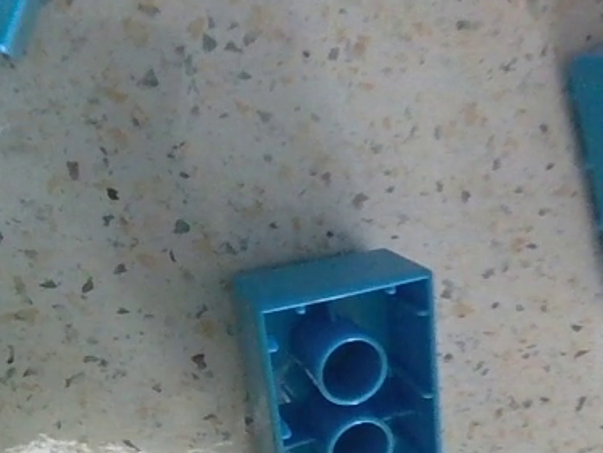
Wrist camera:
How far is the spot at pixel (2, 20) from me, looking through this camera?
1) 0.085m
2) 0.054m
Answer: 1) 0.085m
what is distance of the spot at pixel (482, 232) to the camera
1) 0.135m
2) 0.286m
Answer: 1) 0.135m
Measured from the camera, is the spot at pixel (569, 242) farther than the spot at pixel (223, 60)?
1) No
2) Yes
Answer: 2) Yes
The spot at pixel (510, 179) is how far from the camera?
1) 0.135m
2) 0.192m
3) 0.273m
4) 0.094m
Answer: 1) 0.135m
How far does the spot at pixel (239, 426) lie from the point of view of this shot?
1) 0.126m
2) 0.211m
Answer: 1) 0.126m
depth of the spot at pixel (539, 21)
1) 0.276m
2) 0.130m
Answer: 2) 0.130m
